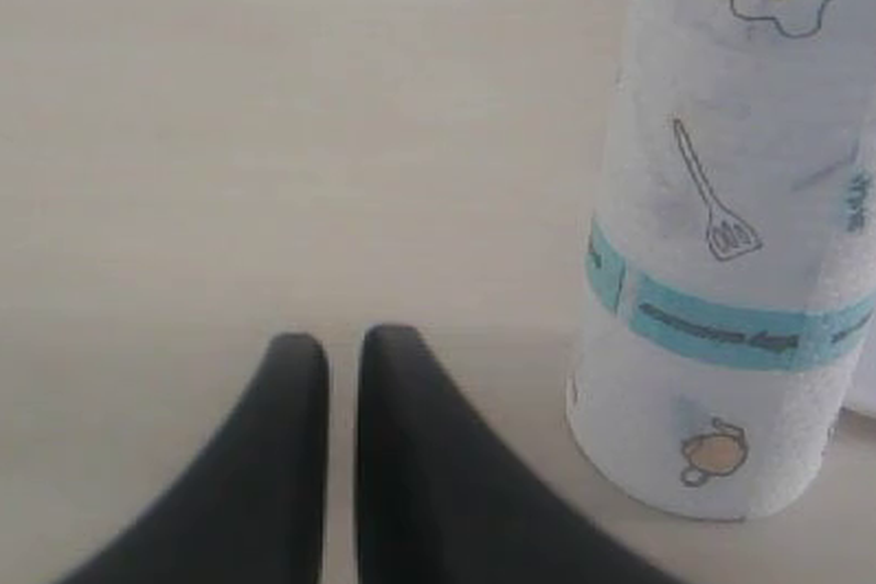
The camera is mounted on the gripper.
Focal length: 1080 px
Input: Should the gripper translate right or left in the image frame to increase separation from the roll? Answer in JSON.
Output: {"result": "left"}
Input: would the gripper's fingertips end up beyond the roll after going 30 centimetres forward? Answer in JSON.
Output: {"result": true}
